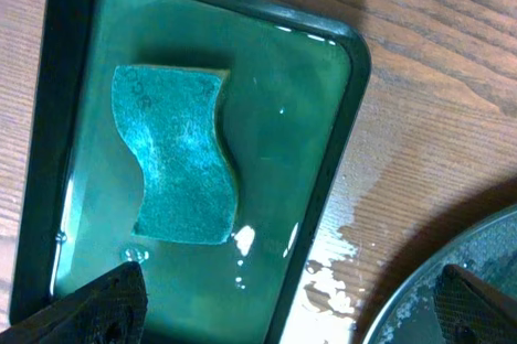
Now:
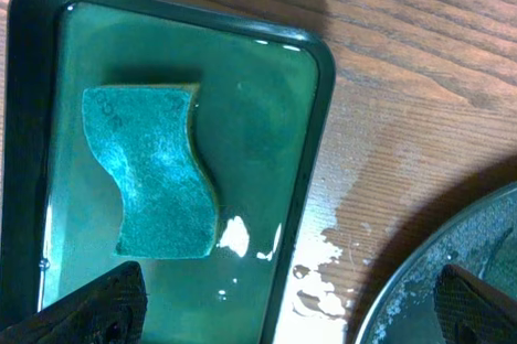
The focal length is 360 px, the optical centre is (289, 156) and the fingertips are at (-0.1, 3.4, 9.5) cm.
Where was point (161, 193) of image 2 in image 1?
[183, 177]
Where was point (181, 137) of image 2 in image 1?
[208, 122]
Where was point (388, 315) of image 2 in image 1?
[397, 318]
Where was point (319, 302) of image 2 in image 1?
[329, 299]
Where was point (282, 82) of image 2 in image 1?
[313, 74]
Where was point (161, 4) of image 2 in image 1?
out of view
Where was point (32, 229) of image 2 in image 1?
[53, 202]
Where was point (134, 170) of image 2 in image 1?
[158, 151]
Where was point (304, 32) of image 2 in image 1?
[340, 26]
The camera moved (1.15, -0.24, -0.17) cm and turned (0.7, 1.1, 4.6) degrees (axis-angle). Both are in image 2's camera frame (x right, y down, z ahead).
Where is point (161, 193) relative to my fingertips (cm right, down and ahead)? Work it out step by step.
Match in image 1: (183, 177)
Lens distortion: small
Without the rotation = (183, 177) rotated by (-0.7, -1.1, -4.6) degrees = (178, 190)
Shift in x = 178 - 161 = 17 px
Pixels from centre = 178 - 289 = -111 px
Depth = (focal length * move right - pixels from centre * move ahead) / shift = (360 * 1.15 - (-111) * (-0.17)) / 17 = (414 - 18.87) / 17 = 395.13 / 17 = 23.2 cm
Right of the camera = (x - centre x) * depth / focal length = (161 - 289) * 23.2 / 360 = -8.2 cm
Down from the camera = (y - centre y) * depth / focal length = (193 - 156) * 23.2 / 360 = 2.4 cm
From the fingertips = (right, down, depth) - fingertips = (-8.2, 2.4, 23.2) - (-0.1, 3.4, 9.5) = (-8.1, -1.0, 13.7) cm
Is that point where the fingertips would close? no
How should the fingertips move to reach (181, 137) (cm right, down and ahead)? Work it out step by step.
Match in image 1: (208, 122)
Lens distortion: small
Without the rotation = (208, 122) rotated by (-0.7, -1.1, -4.6) degrees = (198, 133)
Shift in x = 198 - 181 = 17 px
Pixels from centre = 198 - 289 = -91 px
Depth = (focal length * move right - pixels from centre * move ahead) / shift = (360 * 1.15 - (-91) * (-0.17)) / 17 = (414 - 15.47) / 17 = 398.53 / 17 = 23.4 cm
Right of the camera = (x - centre x) * depth / focal length = (181 - 289) * 23.4 / 360 = -7.0 cm
Down from the camera = (y - centre y) * depth / focal length = (137 - 156) * 23.4 / 360 = -1.2 cm
From the fingertips = (right, down, depth) - fingertips = (-7.0, -1.2, 23.4) - (-0.1, 3.4, 9.5) = (-6.9, -4.6, 13.9) cm
Is that point where the fingertips would close? no
